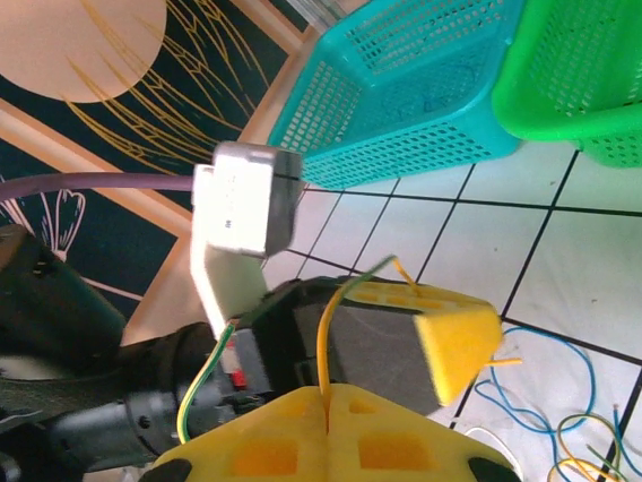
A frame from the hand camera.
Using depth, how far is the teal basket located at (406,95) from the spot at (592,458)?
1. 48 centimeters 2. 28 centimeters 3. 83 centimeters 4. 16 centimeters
1
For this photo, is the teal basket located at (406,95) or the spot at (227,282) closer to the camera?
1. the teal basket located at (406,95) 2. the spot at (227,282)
2
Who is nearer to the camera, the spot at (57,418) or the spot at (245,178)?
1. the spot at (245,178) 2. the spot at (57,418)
1
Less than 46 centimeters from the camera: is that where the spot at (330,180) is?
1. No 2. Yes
1
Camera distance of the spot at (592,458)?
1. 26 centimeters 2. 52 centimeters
1
